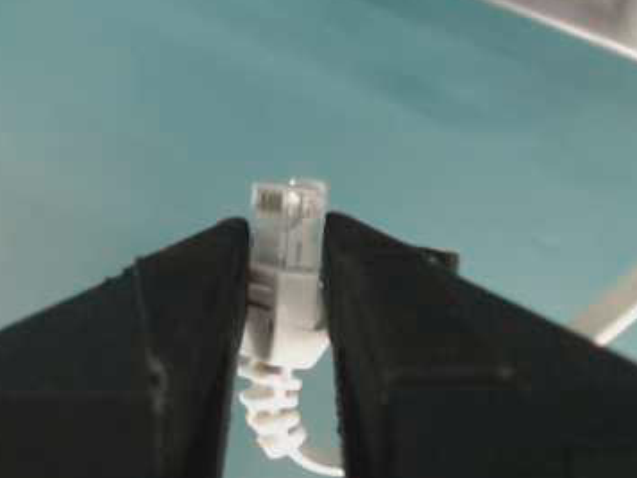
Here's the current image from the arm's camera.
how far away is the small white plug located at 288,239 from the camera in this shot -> 159 mm.
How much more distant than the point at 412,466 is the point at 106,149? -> 145 mm.
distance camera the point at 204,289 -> 115 mm.
